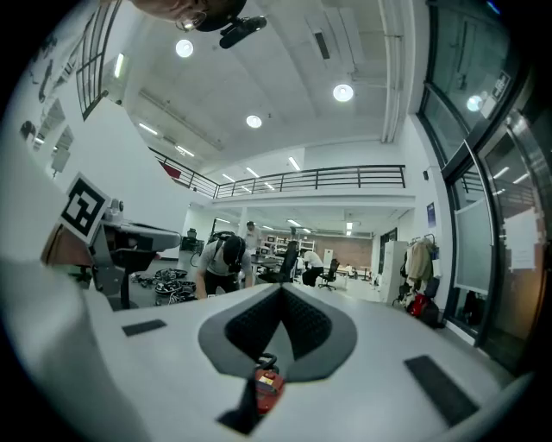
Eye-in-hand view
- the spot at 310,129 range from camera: 450 cm
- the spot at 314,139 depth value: 443 cm
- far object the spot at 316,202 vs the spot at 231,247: The spot at 316,202
